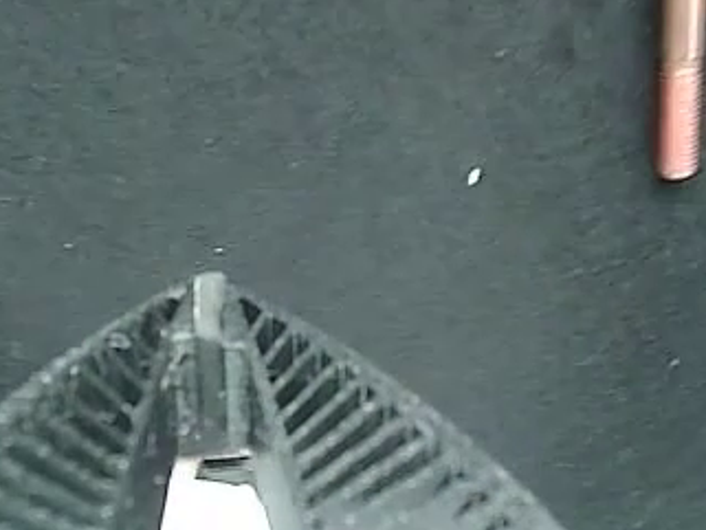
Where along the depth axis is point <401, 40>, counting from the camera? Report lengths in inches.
8.4 inches
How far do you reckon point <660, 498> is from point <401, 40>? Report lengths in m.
0.132 metres
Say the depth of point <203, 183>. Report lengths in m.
0.214 metres
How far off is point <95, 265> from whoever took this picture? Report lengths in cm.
21.5 centimetres
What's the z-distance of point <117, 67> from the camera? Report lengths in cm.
20.6 centimetres
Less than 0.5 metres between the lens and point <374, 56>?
Yes
